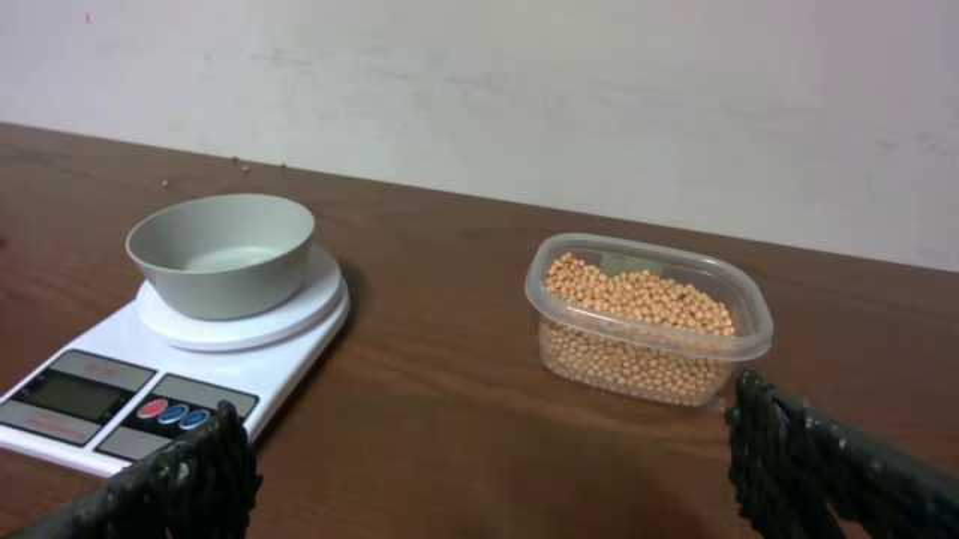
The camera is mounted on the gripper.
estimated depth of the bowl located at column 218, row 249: 0.385 m.
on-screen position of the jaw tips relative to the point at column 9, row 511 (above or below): Above.
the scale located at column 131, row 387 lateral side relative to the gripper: Left.
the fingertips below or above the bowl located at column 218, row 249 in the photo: Below.
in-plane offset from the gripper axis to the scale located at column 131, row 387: Left: 0.210 m, then down: 0.117 m.
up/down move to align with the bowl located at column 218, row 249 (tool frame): Down: 0.076 m.
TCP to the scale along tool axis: 0.163 m.
